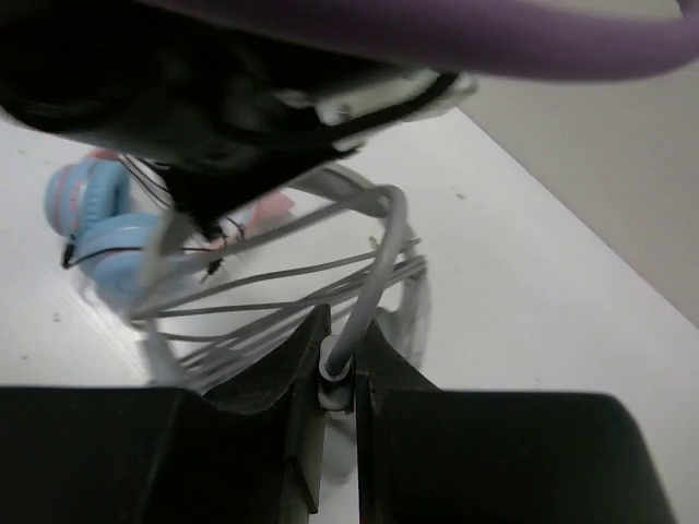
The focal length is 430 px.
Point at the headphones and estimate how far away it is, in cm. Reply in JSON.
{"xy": [85, 199], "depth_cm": 37.0}
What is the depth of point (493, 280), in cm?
56.9
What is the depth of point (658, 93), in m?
0.506
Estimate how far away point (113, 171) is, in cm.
39.4
